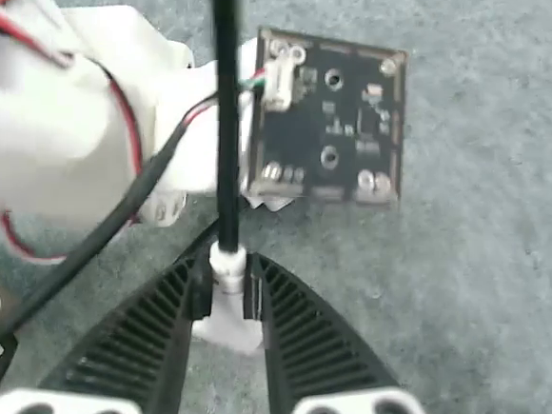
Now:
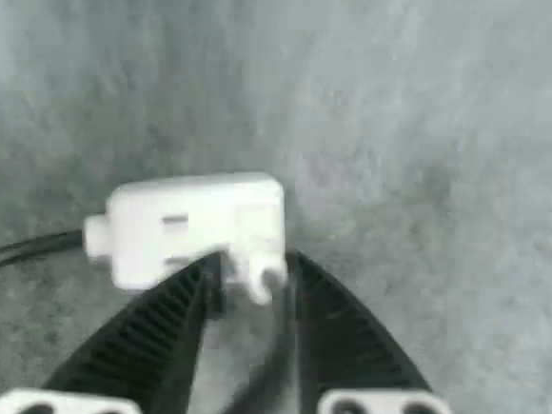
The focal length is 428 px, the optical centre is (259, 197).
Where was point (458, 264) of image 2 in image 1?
[441, 163]
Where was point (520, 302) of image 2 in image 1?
[493, 179]
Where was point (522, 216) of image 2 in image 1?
[471, 127]
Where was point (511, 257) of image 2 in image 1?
[475, 152]
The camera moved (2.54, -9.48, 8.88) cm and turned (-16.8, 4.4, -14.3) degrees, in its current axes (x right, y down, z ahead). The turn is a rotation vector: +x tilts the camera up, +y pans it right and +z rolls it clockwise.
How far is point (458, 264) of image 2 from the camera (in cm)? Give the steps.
In image 1: (441, 163)
Lens distortion: small
Corrected for the turn = (441, 163) rotated by (16.8, -4.4, 14.3) degrees = (430, 79)
Shift in y = 79 - 264 = -185 px
Pixels from centre = 79 - 197 = -118 px
Depth = (focal length * move down - pixels from centre * move ahead) / shift = (428 * (-9.48) - (-118) * 8.88) / (-185) = (-4057.44 - (-1047.84)) / (-185) = -3009.6 / (-185) = 16.3 cm
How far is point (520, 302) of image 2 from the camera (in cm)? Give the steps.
In image 1: (493, 179)
Lens distortion: small
Corrected for the turn = (493, 179) rotated by (16.8, -4.4, 14.3) degrees = (472, 109)
Shift in y = 109 - 302 = -193 px
Pixels from centre = 109 - 197 = -88 px
Depth = (focal length * move down - pixels from centre * move ahead) / shift = (428 * (-9.48) - (-88) * 8.88) / (-193) = (-4057.44 - (-781.44)) / (-193) = -3276 / (-193) = 17.0 cm
